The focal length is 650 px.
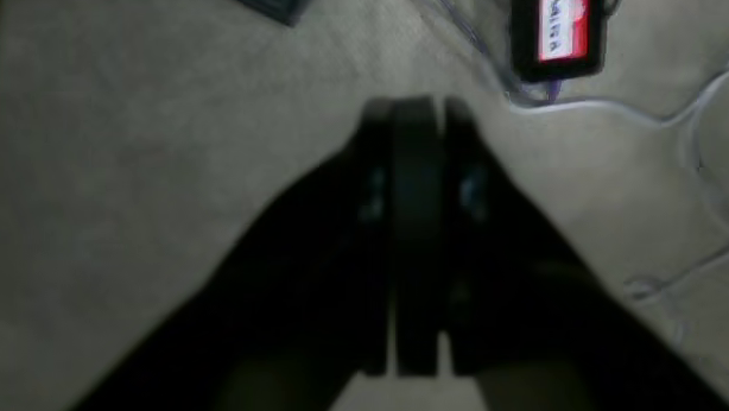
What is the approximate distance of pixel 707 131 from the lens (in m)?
0.34

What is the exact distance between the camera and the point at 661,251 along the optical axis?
0.38m

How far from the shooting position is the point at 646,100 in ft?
1.09

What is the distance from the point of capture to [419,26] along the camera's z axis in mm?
311

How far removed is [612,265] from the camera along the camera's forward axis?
0.38 metres

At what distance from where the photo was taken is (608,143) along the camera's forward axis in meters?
0.34

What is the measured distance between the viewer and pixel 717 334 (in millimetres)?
416

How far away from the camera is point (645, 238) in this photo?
375mm

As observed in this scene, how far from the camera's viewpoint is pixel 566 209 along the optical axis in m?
0.36
